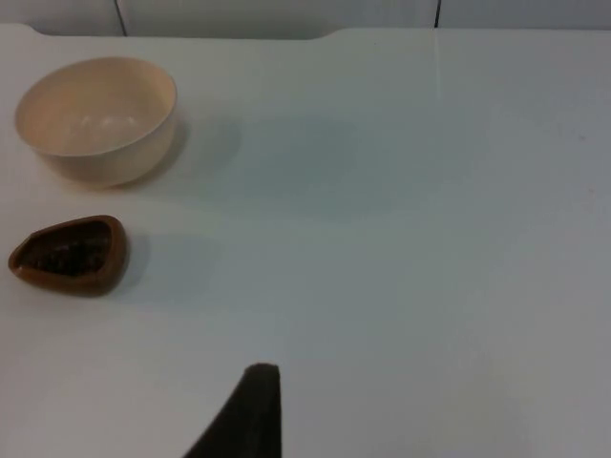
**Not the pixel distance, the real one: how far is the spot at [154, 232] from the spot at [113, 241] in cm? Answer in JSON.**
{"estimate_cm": 4.4}

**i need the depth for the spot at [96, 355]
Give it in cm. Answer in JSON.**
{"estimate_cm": 43.9}

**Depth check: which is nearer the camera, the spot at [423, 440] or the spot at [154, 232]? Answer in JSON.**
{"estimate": "spot at [423, 440]"}

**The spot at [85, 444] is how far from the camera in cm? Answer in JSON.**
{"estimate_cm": 39.5}

